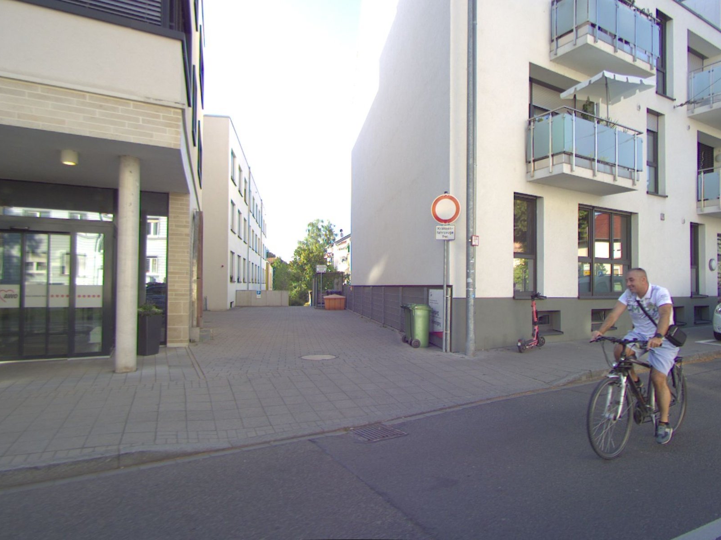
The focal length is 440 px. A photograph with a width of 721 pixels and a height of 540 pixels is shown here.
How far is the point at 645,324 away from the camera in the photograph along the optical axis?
4.52 m

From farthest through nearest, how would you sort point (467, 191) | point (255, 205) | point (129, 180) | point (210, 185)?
point (255, 205)
point (210, 185)
point (467, 191)
point (129, 180)

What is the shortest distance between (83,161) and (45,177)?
1.53 m

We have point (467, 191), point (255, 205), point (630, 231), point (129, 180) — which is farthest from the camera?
point (255, 205)

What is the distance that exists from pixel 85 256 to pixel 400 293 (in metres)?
8.18

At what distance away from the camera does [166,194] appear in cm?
896

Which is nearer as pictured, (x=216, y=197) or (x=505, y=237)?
(x=505, y=237)

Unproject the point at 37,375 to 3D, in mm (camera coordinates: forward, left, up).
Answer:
(7890, 5753, -1809)

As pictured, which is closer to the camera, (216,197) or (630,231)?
(630,231)

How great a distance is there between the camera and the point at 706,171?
17019mm

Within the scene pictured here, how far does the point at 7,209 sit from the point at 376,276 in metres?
11.1

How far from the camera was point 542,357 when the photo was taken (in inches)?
368

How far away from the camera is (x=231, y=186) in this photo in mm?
28881

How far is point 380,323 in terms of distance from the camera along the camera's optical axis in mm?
15757

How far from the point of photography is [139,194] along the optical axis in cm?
881

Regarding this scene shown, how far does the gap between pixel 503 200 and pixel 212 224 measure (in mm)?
19366

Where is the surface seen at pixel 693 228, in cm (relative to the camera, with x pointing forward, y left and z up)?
(1536, -1151, 138)

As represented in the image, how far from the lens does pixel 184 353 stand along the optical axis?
9.80 m

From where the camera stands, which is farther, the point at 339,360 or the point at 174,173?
the point at 339,360

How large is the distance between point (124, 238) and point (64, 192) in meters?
2.77

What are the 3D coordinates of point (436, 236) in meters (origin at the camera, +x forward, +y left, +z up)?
(9.23, -1.58, 0.66)

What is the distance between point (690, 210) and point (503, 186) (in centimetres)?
912

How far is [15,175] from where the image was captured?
287 inches
